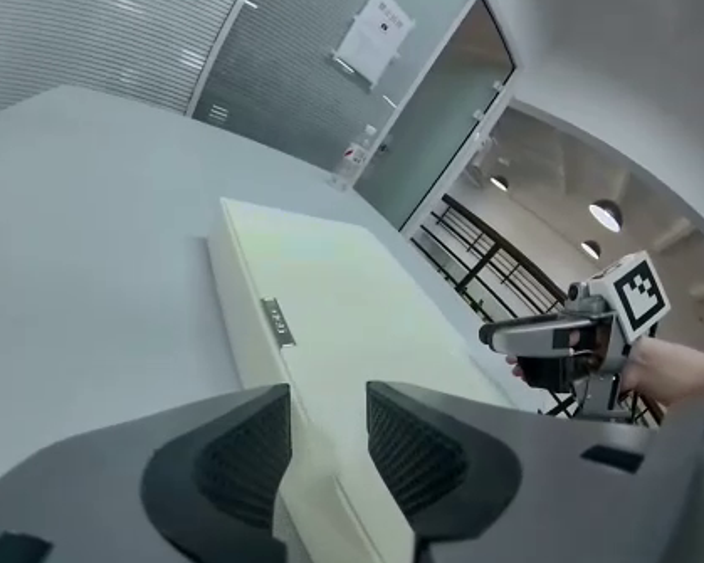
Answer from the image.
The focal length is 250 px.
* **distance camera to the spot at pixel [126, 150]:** 28 centimeters
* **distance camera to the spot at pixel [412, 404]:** 8 centimeters
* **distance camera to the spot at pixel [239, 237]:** 20 centimeters
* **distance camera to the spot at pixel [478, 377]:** 22 centimeters
